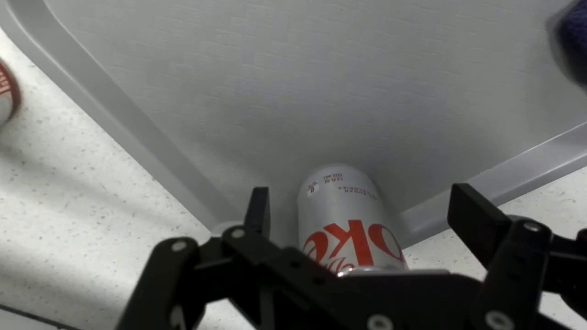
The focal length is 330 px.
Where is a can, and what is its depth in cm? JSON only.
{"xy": [347, 239], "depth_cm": 16.6}
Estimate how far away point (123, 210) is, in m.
0.25
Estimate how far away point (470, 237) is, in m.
0.14
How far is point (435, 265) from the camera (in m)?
0.29
